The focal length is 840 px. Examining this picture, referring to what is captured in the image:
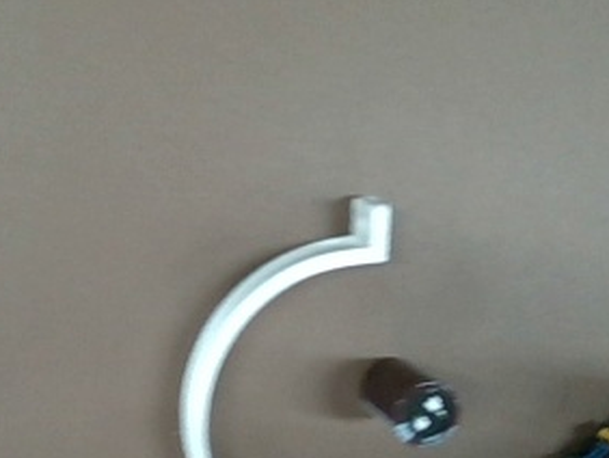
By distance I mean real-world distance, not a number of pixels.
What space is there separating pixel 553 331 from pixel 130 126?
228 mm

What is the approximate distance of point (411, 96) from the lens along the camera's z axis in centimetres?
39.7

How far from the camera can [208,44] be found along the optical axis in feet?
1.222

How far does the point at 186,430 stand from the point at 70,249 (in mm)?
95

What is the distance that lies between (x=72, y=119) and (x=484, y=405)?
239mm

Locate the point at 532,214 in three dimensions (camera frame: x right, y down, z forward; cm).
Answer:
(10.8, -0.5, 41.7)

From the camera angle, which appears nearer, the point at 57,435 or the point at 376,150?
the point at 57,435

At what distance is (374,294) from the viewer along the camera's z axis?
39.9cm

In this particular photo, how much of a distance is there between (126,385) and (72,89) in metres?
0.132

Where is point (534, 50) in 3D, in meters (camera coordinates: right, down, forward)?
(0.104, -0.080, 0.411)

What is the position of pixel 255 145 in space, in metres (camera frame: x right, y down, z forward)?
(-0.022, -0.036, 0.380)

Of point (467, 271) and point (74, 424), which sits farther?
point (467, 271)

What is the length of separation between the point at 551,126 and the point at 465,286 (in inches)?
3.33

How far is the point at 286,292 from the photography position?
1.272 feet

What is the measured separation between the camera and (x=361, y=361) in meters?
0.400

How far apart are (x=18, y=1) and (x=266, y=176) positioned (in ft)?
0.419

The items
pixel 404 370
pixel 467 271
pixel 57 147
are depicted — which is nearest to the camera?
pixel 57 147

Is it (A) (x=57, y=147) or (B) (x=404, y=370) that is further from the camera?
(B) (x=404, y=370)

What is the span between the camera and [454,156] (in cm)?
40.5

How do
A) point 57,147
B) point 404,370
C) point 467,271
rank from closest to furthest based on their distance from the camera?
point 57,147, point 404,370, point 467,271

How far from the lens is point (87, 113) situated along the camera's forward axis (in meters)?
0.361

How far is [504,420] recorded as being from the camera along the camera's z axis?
42.2 cm

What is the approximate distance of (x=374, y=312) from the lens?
40.0cm
